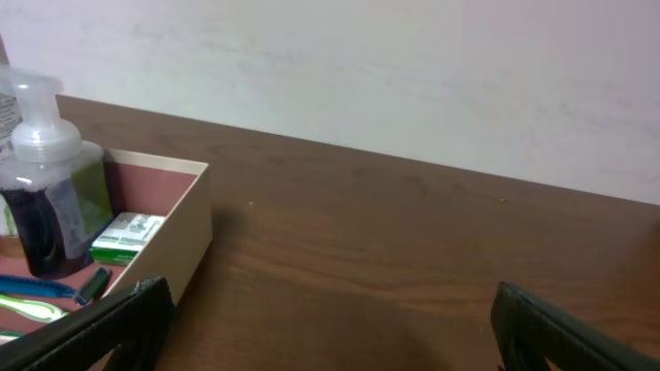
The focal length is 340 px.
**Question:** from the fingertips, is the bottle @ (54, 190) under 5 inches away
**Answer:** No

